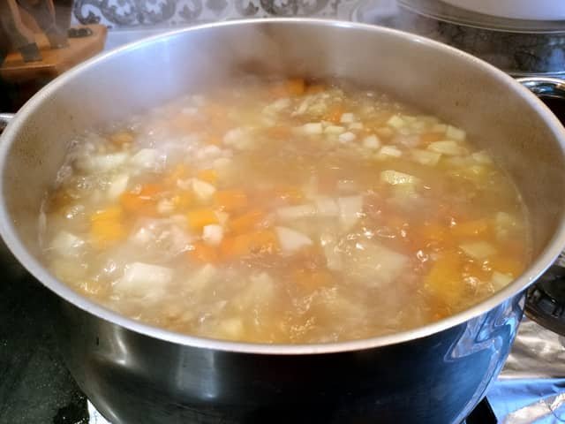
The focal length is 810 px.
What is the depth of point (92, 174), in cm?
46.9
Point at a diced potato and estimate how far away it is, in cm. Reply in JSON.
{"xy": [373, 263], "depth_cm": 40.6}
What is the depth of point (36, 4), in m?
0.57
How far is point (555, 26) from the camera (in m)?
0.53
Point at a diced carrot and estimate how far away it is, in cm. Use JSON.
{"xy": [249, 244], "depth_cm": 41.8}
